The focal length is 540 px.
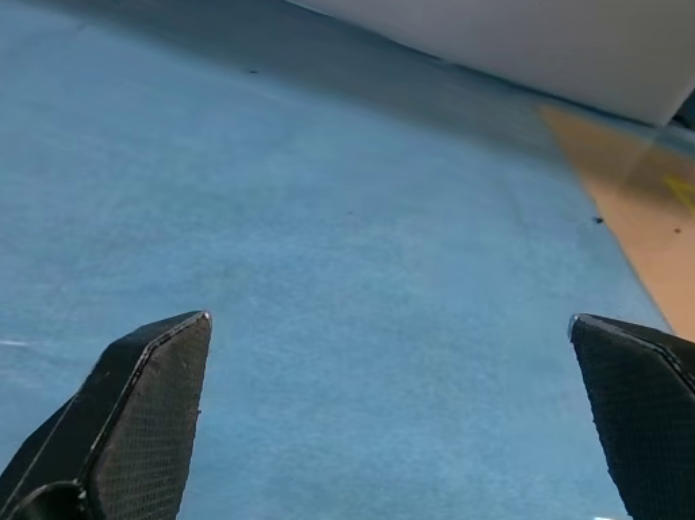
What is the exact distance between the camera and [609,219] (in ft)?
1.25

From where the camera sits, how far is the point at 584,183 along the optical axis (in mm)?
427

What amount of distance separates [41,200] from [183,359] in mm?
155

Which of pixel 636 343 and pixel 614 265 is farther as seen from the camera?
pixel 614 265

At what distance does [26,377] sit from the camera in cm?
14.3

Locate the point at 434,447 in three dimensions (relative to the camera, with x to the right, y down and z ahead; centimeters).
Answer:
(2.8, 6.0, 16.9)

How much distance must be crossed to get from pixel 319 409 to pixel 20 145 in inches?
7.05

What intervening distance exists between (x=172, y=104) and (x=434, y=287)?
0.613 ft

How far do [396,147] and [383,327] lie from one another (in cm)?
18.5

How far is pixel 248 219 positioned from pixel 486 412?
12.8 centimetres

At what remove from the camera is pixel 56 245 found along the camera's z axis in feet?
0.62

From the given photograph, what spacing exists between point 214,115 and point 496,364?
0.702 feet

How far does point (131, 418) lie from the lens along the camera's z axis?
6.7cm

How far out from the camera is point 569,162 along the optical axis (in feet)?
1.50

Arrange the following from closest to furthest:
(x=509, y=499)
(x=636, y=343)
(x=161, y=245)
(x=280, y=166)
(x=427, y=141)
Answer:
(x=636, y=343), (x=509, y=499), (x=161, y=245), (x=280, y=166), (x=427, y=141)

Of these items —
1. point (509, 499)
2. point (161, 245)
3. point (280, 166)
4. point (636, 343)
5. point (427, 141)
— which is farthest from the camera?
point (427, 141)

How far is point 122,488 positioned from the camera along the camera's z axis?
6.3cm

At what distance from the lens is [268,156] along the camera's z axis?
0.30m

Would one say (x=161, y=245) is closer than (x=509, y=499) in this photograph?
No

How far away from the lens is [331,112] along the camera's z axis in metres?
0.38

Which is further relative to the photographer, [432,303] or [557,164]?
[557,164]

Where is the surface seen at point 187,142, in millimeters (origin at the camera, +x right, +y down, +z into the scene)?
(-84, -61, 280)

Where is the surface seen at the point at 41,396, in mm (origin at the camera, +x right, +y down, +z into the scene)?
(-82, 37, 139)
